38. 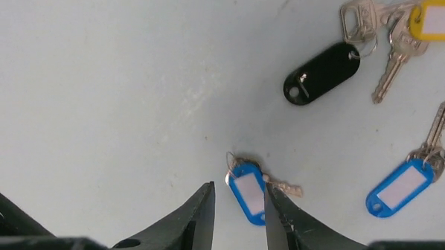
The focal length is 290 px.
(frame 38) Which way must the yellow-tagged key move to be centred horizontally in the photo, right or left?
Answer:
left
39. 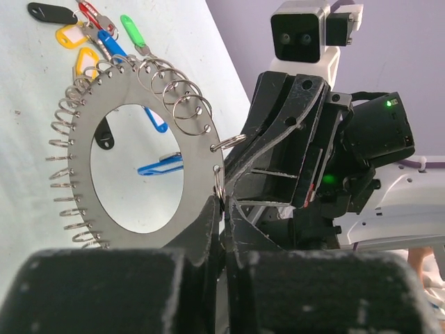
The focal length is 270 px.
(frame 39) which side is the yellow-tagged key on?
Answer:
left
